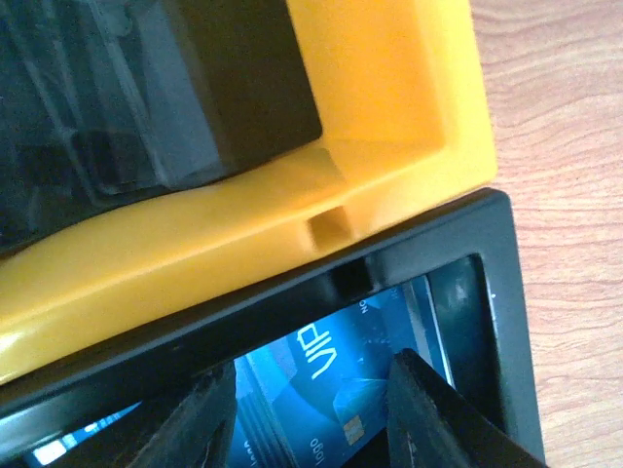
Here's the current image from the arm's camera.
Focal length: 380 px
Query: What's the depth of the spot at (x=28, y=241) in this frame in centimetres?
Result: Approx. 11.9 cm.
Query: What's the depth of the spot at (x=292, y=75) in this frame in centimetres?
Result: Approx. 13.0 cm.
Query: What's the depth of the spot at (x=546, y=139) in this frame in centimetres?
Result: Approx. 16.5 cm.
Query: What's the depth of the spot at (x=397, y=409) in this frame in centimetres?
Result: Approx. 8.7 cm.
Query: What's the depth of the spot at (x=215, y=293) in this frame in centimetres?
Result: Approx. 6.3 cm.
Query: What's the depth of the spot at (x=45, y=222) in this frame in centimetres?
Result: Approx. 11.9 cm.
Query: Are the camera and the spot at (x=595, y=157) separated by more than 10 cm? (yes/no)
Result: Yes.
